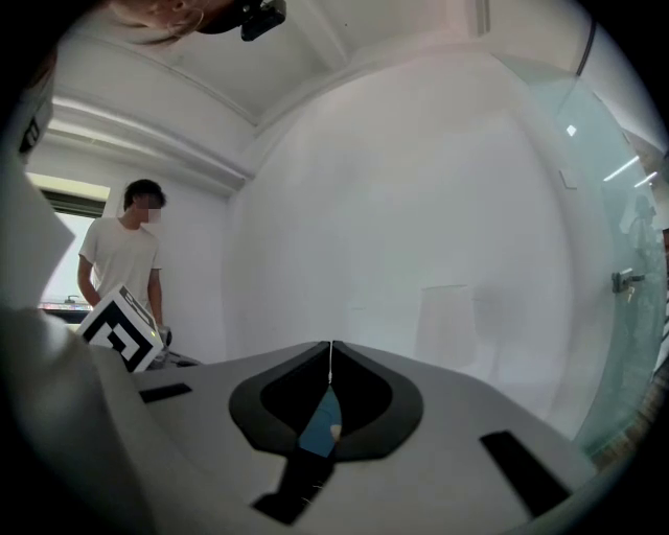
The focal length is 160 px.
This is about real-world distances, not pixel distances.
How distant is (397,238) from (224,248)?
53.95 inches

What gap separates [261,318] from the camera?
0.895 meters

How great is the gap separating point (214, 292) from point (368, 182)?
1419 mm

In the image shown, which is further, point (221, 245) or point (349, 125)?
point (221, 245)

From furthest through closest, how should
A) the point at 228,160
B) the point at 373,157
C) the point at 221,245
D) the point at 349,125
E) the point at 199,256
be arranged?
the point at 221,245
the point at 199,256
the point at 228,160
the point at 349,125
the point at 373,157

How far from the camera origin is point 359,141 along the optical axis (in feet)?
2.157

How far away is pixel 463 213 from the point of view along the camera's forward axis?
44.9cm

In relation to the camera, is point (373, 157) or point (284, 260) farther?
point (284, 260)

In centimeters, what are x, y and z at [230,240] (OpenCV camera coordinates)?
(-86.9, -19.9, 115.7)

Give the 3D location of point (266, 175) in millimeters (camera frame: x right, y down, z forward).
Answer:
(-500, -647, 992)

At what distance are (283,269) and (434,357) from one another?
2.490 feet

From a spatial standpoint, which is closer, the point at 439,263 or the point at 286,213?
the point at 439,263

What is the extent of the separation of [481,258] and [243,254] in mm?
1310

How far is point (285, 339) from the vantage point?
0.786 meters

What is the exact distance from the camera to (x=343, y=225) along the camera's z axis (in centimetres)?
67.0

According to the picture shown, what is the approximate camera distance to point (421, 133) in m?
0.517

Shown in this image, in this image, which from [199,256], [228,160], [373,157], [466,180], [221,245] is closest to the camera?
[466,180]

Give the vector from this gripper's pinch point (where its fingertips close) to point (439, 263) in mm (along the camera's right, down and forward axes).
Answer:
(362, -57, 377)

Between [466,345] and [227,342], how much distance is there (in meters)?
1.589

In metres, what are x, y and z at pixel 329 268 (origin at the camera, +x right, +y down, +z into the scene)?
(-0.026, 0.014, 0.687)

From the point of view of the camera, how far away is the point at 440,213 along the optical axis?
488 mm

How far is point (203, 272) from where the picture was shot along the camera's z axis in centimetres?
109.3

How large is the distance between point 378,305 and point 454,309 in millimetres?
277

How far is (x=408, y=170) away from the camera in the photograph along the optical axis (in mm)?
546

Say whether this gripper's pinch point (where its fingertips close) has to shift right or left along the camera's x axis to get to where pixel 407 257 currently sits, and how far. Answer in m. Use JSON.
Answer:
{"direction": "right", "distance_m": 0.263}

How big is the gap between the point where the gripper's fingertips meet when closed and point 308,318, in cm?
66.0

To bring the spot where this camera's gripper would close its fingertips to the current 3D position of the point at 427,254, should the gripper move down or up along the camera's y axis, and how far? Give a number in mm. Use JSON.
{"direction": "up", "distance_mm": 89}
